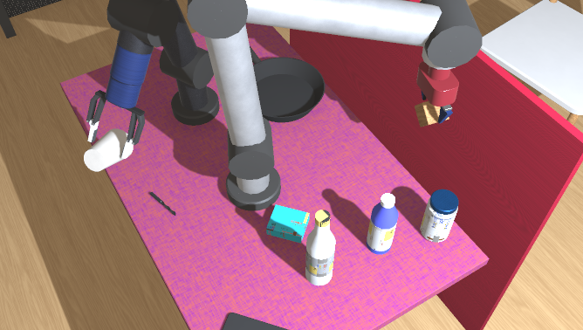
depth check: the bottle at column 382, row 225 vs the pan at column 286, row 87, which is farther
=> the pan
Depth of point column 129, row 197 from the viewer in m?
=> around 1.49 m
I want to know how far point column 181, row 119 is from the camera. Report lengths in m.
=> around 1.63 m
Does point column 87, row 233 or point column 398, row 17 sit farther from the camera?
=> point column 87, row 233
Please determine how far apart the bottle at column 382, row 225 and the pan at column 286, row 87 are. Report lengths in m.
=> around 0.59 m
Depth of point column 116, row 142 from the viewer in m?
=> around 1.40 m
